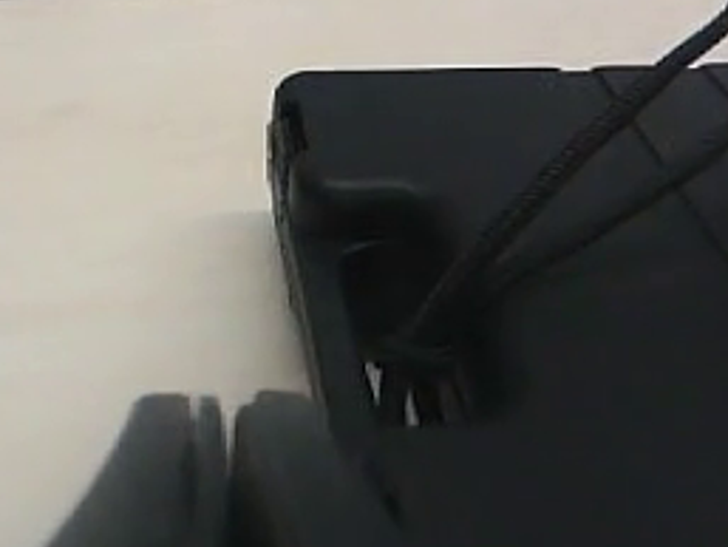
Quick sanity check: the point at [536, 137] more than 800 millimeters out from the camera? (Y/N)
N
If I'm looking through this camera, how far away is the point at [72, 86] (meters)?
About 0.596 meters
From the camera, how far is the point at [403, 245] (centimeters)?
About 42.9 centimeters
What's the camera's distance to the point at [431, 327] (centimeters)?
About 37.7 centimeters
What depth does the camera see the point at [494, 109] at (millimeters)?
About 470 millimeters
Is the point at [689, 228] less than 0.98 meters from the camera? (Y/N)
Y
